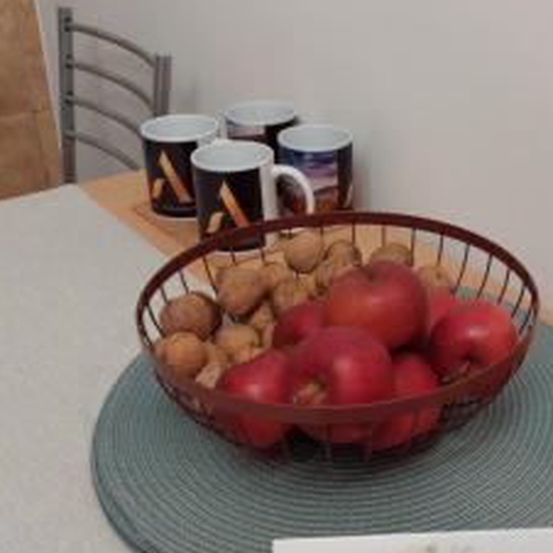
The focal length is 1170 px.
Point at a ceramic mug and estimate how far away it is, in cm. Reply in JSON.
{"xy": [241, 187], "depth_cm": 106.2}
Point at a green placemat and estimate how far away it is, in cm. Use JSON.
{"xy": [319, 497], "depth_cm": 75.8}
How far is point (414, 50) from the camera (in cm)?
107.4
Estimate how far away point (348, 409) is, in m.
0.69
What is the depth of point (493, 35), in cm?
98.2
